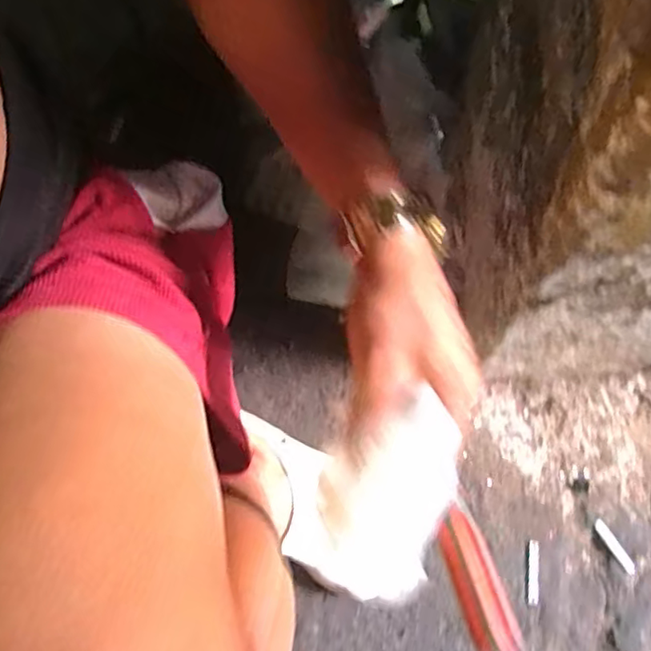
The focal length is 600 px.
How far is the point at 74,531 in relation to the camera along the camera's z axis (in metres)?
0.20

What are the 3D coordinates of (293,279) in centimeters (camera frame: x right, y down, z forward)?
(-3.7, -5.3, 72.5)

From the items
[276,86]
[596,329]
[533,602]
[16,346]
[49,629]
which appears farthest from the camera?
[533,602]

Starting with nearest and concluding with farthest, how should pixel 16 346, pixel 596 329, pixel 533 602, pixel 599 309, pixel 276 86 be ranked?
pixel 16 346, pixel 276 86, pixel 599 309, pixel 596 329, pixel 533 602

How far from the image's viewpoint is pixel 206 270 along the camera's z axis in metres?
0.44

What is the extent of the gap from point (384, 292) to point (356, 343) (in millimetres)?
30

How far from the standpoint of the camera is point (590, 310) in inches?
17.41

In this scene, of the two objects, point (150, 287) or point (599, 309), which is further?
point (599, 309)

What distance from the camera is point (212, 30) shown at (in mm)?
349

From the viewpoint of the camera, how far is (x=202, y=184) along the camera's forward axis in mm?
438

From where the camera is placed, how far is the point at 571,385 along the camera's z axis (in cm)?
65.3

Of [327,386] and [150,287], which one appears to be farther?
[327,386]

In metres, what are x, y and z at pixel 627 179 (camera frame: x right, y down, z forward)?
(0.144, -0.069, 0.280)

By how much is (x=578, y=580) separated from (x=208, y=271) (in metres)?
0.50

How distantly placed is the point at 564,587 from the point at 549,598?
0.02m

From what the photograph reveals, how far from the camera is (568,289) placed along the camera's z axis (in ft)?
1.31

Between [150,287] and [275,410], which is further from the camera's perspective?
[275,410]

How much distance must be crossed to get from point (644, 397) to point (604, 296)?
303 millimetres

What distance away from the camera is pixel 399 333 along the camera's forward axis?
0.988 ft

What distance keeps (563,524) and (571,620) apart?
0.325ft

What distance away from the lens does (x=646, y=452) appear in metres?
0.63

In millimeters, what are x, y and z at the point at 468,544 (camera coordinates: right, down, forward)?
(68, 105, 277)

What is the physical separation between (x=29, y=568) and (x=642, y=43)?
29.8 centimetres
